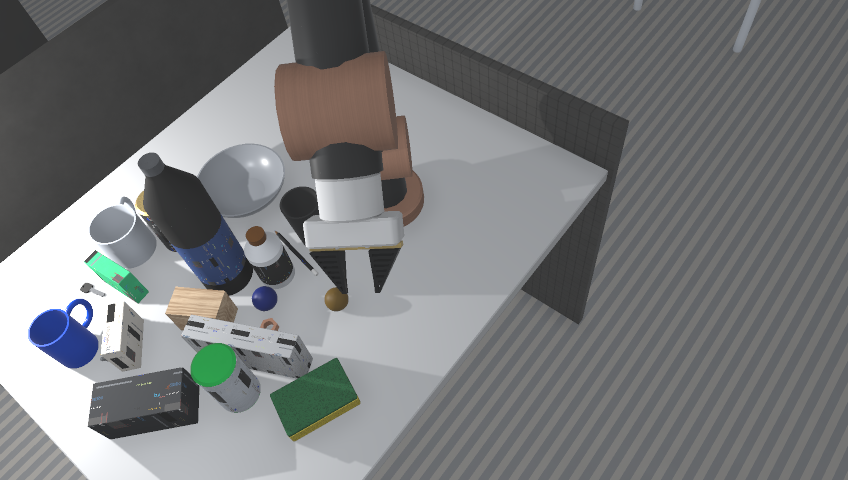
- Given the mug at (117, 226) and the box at (144, 403), return the one farther from the camera.
- the mug
- I'd like the distance from the camera to the block at (200, 305).
- 104.6cm
- what depth is the spot at (466, 204) at
- 118.0cm
- Is the spot at (760, 22) at a shallower depth than the bottle at (268, 258)? Return a boolean.
- false
- Taking depth into account, what's the distance between the bottle at (268, 258) and the block at (200, 305)?
- 13.2cm
